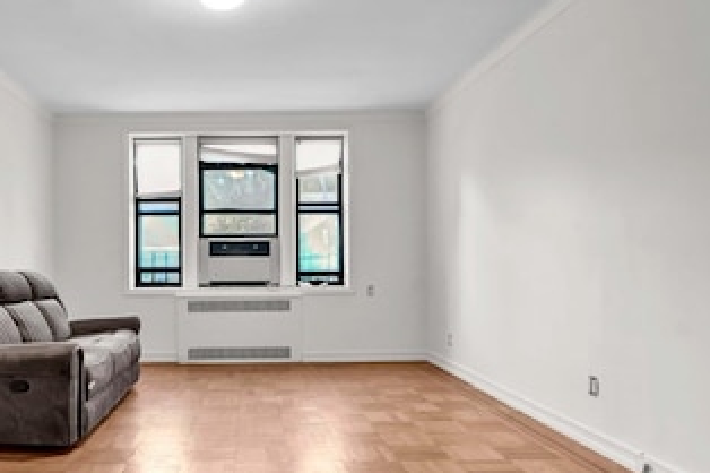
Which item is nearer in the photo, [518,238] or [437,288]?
[518,238]

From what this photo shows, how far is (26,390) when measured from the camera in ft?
11.9

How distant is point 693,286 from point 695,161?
20.6 inches

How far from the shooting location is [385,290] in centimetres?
748

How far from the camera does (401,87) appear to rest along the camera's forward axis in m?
6.53

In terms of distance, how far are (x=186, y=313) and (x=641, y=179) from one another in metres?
4.68

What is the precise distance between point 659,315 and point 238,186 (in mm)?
4944

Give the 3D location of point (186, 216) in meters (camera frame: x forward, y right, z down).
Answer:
(7.35, -1.82, -0.22)

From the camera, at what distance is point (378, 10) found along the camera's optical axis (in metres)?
4.55

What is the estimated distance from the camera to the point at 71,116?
7003mm

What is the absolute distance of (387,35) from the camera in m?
5.03

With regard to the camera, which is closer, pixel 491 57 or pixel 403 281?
pixel 491 57

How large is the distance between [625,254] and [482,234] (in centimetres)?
214

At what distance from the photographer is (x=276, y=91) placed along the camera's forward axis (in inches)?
254

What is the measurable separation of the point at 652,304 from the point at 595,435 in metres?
0.87

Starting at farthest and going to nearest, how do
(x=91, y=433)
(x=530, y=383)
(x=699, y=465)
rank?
(x=530, y=383)
(x=91, y=433)
(x=699, y=465)

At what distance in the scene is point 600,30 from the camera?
4.04m

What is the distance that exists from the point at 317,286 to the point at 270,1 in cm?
374

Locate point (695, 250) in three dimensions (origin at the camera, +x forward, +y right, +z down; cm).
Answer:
(321, 140, 6)

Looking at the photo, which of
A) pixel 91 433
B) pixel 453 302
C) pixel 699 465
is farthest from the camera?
pixel 453 302

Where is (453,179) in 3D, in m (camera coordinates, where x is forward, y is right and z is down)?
(6.65, 0.85, -0.51)

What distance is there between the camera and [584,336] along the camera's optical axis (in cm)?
413

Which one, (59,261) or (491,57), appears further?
(59,261)
